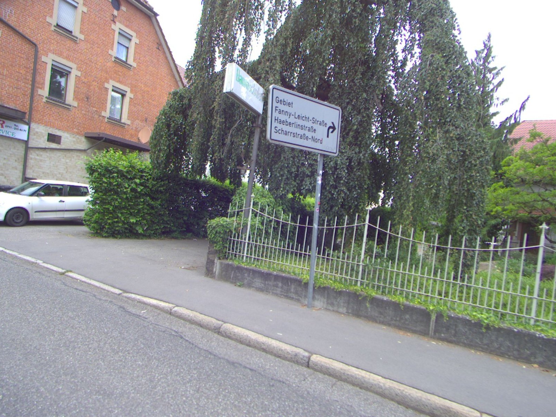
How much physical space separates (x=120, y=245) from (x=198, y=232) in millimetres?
4409

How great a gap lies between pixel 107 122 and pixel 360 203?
1416 cm

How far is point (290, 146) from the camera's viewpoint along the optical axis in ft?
16.1

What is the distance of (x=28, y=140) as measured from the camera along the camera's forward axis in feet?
45.9

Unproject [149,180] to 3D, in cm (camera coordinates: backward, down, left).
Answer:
(-1124, -88, 429)

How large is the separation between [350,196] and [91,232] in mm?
8141

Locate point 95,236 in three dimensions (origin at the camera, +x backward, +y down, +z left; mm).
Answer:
(-10124, 809, 5547)

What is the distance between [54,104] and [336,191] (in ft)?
44.4

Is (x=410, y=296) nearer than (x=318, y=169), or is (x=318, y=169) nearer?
(x=410, y=296)

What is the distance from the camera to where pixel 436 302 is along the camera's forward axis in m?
5.72

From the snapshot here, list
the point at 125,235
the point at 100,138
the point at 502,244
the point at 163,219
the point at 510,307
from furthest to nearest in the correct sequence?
the point at 502,244
the point at 100,138
the point at 163,219
the point at 125,235
the point at 510,307

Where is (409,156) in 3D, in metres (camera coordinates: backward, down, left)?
(-7.11, -1.01, -2.66)

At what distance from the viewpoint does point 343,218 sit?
9158 millimetres

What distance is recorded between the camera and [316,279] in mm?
5890

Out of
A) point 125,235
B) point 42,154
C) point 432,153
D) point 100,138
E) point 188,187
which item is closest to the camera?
point 432,153

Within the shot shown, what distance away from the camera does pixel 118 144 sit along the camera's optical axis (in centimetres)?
1777

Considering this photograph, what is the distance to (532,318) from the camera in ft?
16.7

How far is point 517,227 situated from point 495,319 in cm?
2509

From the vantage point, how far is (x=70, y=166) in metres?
15.7

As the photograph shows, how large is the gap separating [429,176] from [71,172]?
51.4 ft

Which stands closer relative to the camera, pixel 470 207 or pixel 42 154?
pixel 470 207

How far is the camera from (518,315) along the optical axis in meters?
5.05

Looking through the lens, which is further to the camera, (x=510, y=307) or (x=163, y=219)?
(x=163, y=219)
